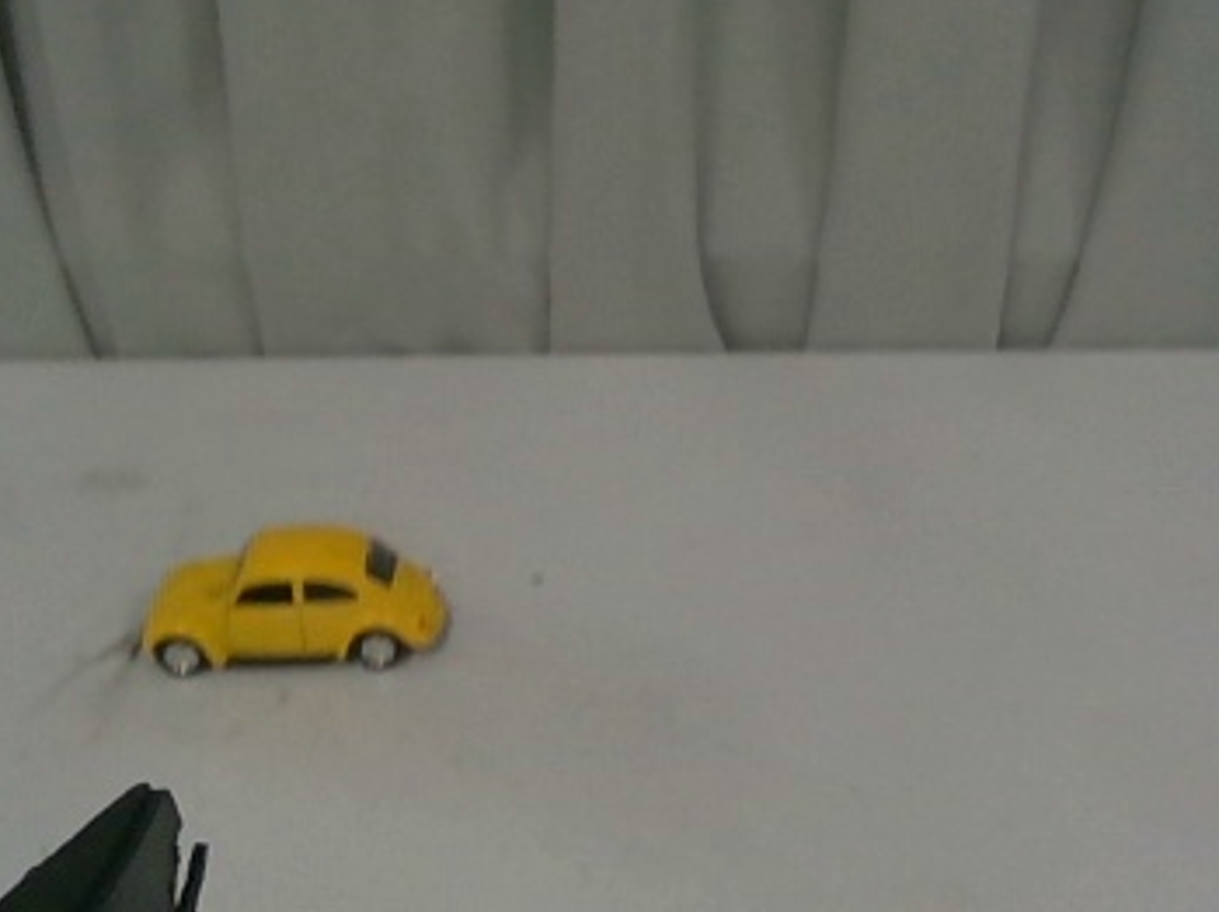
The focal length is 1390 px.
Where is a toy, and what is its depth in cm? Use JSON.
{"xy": [311, 590], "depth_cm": 49.3}
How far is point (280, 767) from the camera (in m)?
0.480
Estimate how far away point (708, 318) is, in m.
0.675
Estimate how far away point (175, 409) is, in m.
0.686
